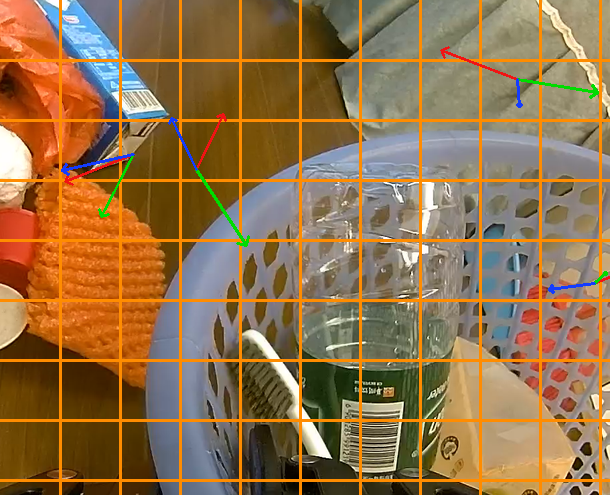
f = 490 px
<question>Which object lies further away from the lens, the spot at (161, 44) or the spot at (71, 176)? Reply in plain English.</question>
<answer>That's the spot at (161, 44).</answer>
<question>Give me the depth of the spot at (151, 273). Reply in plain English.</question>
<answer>Maybe 0.263 m.</answer>
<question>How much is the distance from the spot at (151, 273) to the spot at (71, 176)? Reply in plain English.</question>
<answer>Around 0.074 m.</answer>
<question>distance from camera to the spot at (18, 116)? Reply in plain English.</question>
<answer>The depth is 0.231 m.</answer>
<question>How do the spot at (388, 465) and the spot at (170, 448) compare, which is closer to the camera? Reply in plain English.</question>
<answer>The spot at (170, 448) sits closer.</answer>
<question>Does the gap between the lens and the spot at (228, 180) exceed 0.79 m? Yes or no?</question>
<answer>No.</answer>
